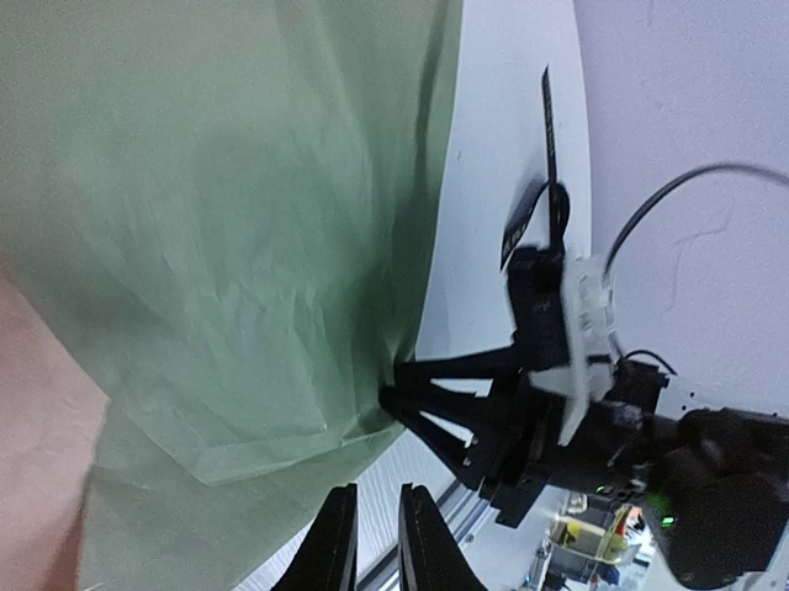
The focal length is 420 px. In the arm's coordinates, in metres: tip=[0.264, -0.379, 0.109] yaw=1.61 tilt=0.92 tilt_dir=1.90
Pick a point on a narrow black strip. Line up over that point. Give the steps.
Narrow black strip: pixel (547, 123)
Spot straight below the gripper: (187, 381)
Gap right in the picture: about 0.388 m
Gap up in the picture: about 0.157 m
Picture right, in the arm's axes = (cos(yaw), sin(yaw)) = (cos(1.61), sin(1.61)) = (-0.039, 0.999)
Picture up, in the arm's axes = (-sin(yaw), cos(yaw)) = (-0.999, -0.039)
Move = gap right * picture right + gap up * picture up = 0.388 * (-0.039, 0.999) + 0.157 * (-0.999, -0.039) = (-0.172, 0.381) m
New position = tip + move = (0.264, -0.379) + (-0.172, 0.381) = (0.092, 0.002) m
Length of the move = sqrt((-0.172)^2 + 0.381^2) = 0.418 m
Lined up already (within 0.02 m)? 0.418 >= 0.02, so no
